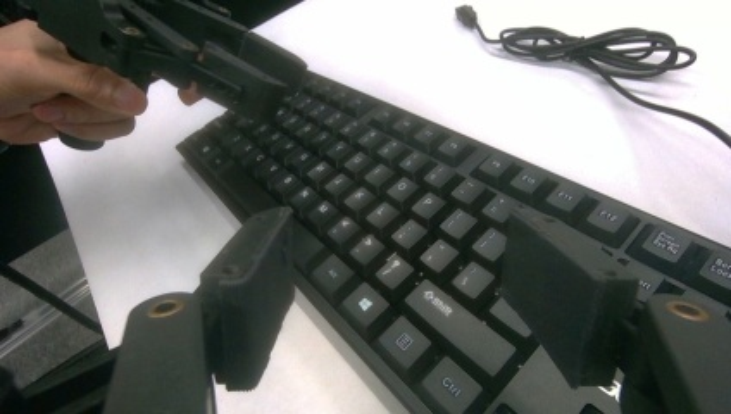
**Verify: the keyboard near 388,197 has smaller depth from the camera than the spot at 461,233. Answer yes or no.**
No

